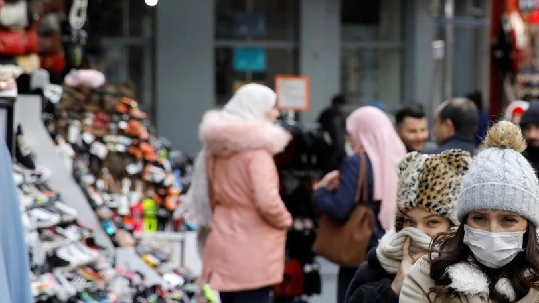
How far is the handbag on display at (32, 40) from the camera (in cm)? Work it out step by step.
Edges: (31, 28), (32, 53)
Real size across the line of sight ≈ 18.1 cm
Size in the image = √((32 − 31)² + (53 − 28)²) = 25 px
Focal length ≈ 2520 px
Depth = focal length × real size ÷ size in the image = 2520 × 18.1 ÷ 25 = 1824.5 cm
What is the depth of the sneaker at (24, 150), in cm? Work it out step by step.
Edges: (18, 124), (29, 169)
Real size across the line of sight ≈ 28.4 cm
Size in the image = √((29 − 18)² + (169 − 124)²) = 46 px
Depth = focal length × real size ÷ size in the image = 2520 × 28.4 ÷ 46 = 1555.8 cm
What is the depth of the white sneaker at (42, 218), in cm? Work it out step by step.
Edges: (28, 218), (61, 217)
Real size across the line of sight ≈ 18.8 cm
Size in the image = √((61 − 28)² + (218 − 217)²) = 33 px
Depth = focal length × real size ÷ size in the image = 2520 × 18.8 ÷ 33 = 1435.6 cm
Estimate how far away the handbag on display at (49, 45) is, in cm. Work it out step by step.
Edges: (38, 44), (62, 44)
Real size across the line of sight ≈ 19.3 cm
Size in the image = 62 − 38 = 24 px
Depth = focal length × real size ÷ size in the image = 2520 × 19.3 ÷ 24 = 2026.5 cm
